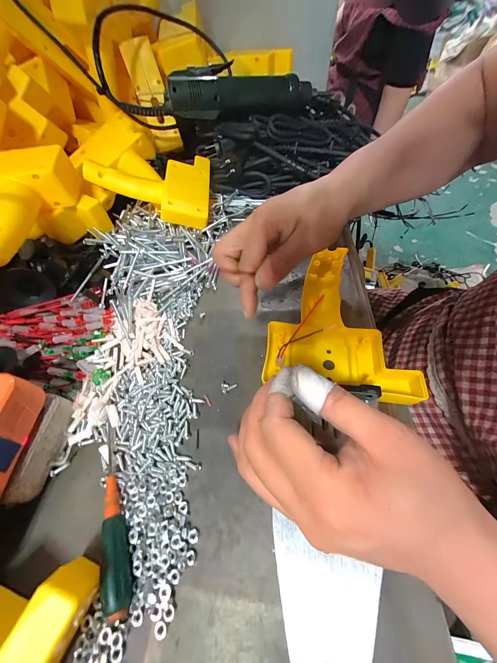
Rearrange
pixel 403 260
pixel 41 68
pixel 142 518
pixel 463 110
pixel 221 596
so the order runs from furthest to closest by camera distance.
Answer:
pixel 403 260, pixel 41 68, pixel 463 110, pixel 142 518, pixel 221 596

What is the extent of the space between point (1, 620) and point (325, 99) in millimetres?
638

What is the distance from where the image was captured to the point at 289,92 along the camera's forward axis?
1.143 ft

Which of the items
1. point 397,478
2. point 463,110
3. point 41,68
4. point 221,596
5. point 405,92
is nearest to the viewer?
point 397,478

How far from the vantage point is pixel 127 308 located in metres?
0.276

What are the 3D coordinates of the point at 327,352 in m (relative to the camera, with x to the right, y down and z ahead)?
(0.075, 0.020, 0.231)

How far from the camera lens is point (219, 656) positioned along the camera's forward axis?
0.440 ft

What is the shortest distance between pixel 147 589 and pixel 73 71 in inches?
21.94

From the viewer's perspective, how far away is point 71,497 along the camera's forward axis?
18.4 cm

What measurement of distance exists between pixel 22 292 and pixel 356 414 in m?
0.371

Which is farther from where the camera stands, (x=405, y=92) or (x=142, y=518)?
(x=405, y=92)

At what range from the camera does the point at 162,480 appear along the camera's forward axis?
0.183 meters

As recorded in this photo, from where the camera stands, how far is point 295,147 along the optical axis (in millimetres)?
361

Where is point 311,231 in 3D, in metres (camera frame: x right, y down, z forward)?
(0.045, -0.073, 0.177)

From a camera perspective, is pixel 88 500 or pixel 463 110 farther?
pixel 463 110

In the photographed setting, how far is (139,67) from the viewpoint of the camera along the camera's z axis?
34.1 cm

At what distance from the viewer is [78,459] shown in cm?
19.7

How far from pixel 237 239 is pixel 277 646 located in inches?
10.17

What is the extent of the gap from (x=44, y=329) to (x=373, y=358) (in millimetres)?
339

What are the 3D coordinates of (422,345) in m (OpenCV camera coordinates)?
(0.202, 0.016, 0.282)

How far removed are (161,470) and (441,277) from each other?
1.485 meters

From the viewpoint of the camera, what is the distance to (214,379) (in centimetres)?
22.8

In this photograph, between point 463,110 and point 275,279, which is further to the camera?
point 463,110
